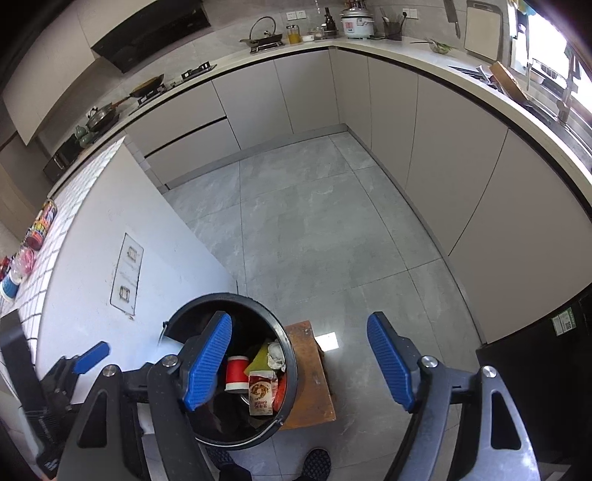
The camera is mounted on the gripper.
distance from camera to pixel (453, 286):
91.0 cm.
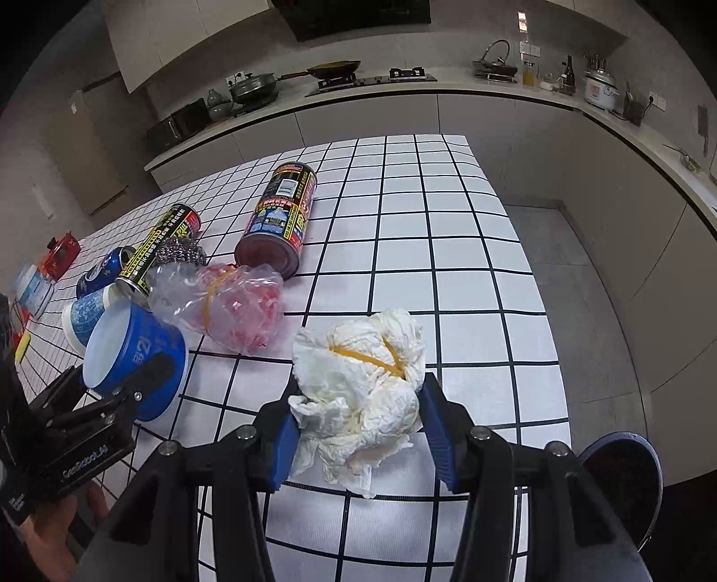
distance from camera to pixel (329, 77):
122.8 cm.
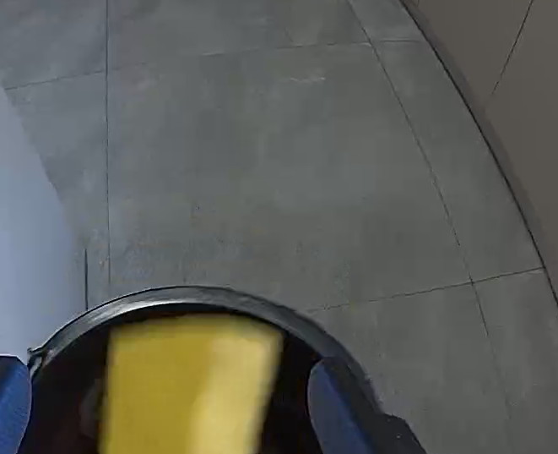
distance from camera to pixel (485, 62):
119.9 cm.
